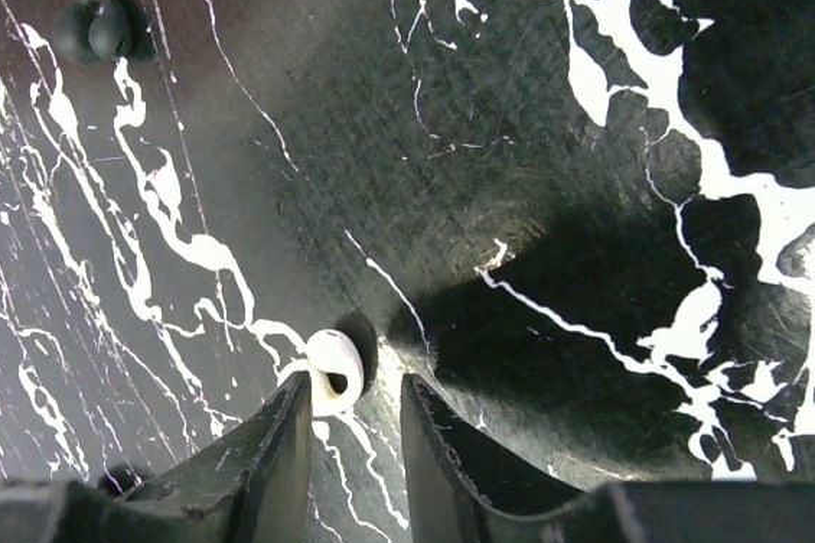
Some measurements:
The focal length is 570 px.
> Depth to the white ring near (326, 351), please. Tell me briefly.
The white ring near (326, 351) has a depth from the camera of 165 mm.
